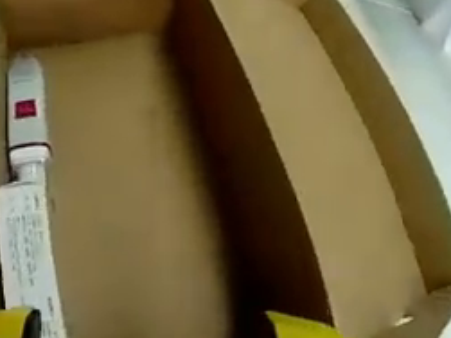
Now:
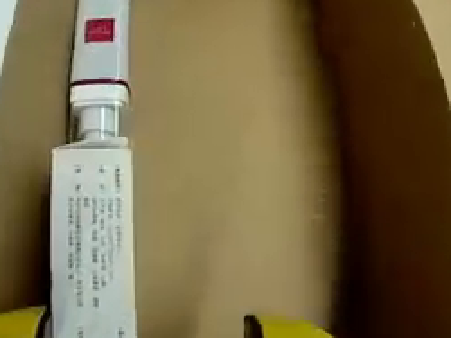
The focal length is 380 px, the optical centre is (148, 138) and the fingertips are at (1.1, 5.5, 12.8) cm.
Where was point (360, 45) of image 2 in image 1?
[213, 88]
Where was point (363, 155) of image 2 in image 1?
[227, 168]
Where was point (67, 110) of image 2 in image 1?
[8, 168]
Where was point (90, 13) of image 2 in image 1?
[17, 97]
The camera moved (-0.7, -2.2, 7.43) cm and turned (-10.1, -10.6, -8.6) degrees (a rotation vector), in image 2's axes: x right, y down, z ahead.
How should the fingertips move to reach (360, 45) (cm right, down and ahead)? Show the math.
Match in image 1: (213, 88)
Lens distortion: too large to triangulate
Estimated depth ≈ 16.7 cm
Right of the camera ≈ 10.7 cm
Down from the camera ≈ -4.7 cm
From the fingertips = (right, down, depth) − fingertips = (10.7, -4.7, 16.7) − (1.1, 5.5, 12.8) = (9.6, -10.2, 3.9) cm
If I closed now, would that point be between the fingertips? no
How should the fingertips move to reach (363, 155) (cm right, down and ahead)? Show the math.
Match in image 1: (227, 168)
Lens distortion: too large to triangulate
Estimated depth ≈ 16.6 cm
Right of the camera ≈ 10.6 cm
Down from the camera ≈ 0.8 cm
From the fingertips = (right, down, depth) − fingertips = (10.6, 0.8, 16.6) − (1.1, 5.5, 12.8) = (9.5, -4.7, 3.8) cm
If I closed now, would that point be between the fingertips? no
